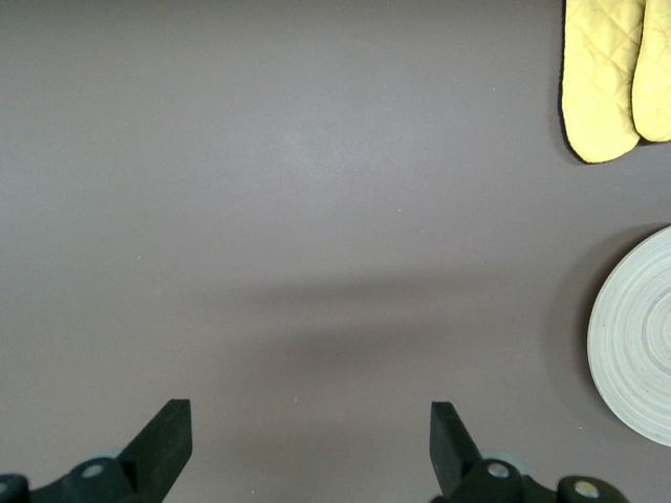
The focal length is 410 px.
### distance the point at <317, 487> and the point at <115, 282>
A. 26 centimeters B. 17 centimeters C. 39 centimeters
C

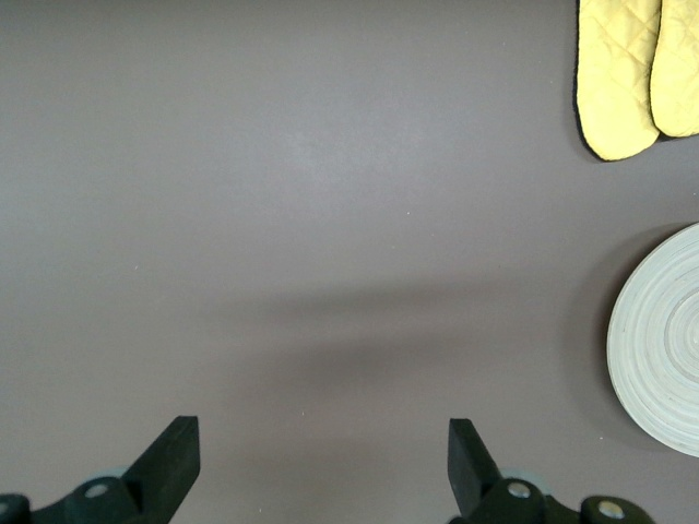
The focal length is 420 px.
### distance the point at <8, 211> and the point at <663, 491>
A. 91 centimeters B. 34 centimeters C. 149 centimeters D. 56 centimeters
A

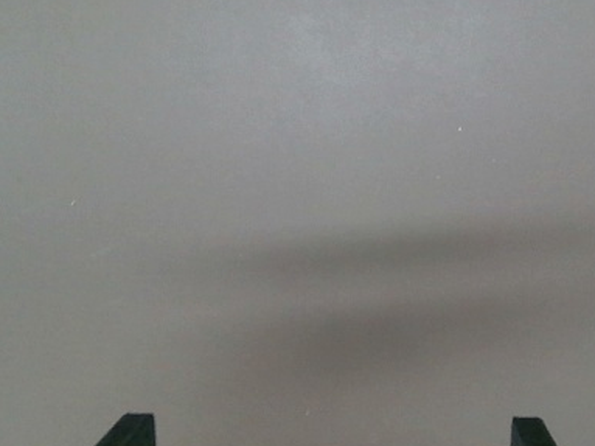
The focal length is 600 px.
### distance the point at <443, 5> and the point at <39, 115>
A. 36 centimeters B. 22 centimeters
A

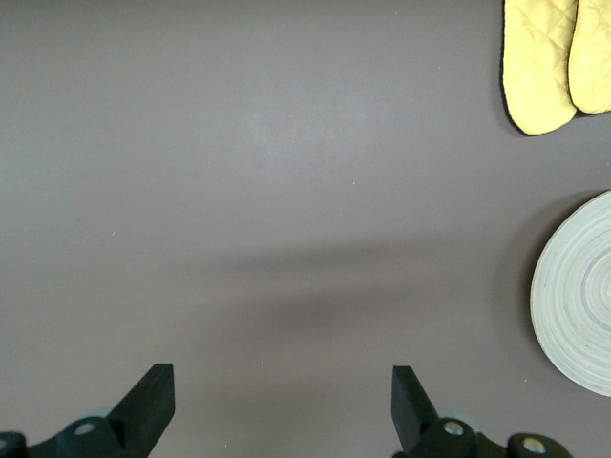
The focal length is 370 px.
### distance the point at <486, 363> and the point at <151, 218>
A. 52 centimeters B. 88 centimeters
A

